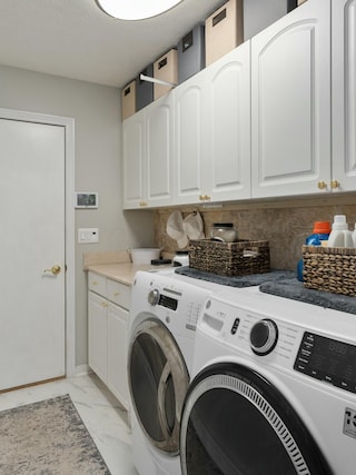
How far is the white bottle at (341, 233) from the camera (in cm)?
125.1
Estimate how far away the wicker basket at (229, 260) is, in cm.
173.7
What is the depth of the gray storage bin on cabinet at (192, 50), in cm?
208.2
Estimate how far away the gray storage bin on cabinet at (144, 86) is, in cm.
262.4
